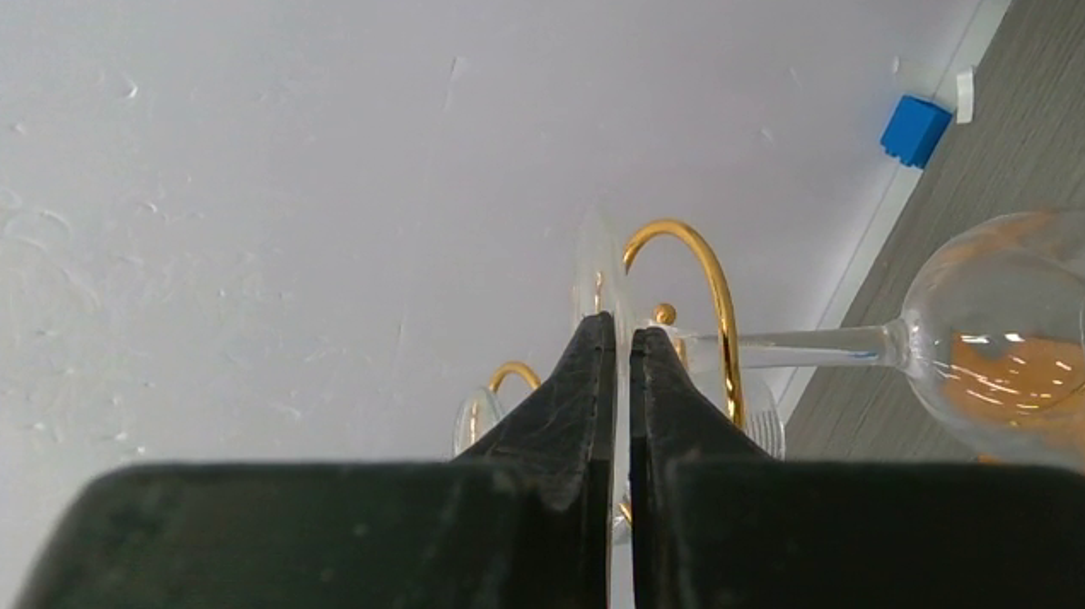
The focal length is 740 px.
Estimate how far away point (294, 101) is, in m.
0.351
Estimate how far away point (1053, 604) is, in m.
0.031
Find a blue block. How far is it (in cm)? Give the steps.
Location: (920, 120)
Edges: (899, 161), (929, 100)
Span in the image = √((929 - 899)² + (161 - 100)²) = 68 px
Real span ≈ 4.6 cm
Distance from the camera = focal length × real span / span in the image = 740 × 4.6 / 68 = 50.1 cm
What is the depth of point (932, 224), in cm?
51.2
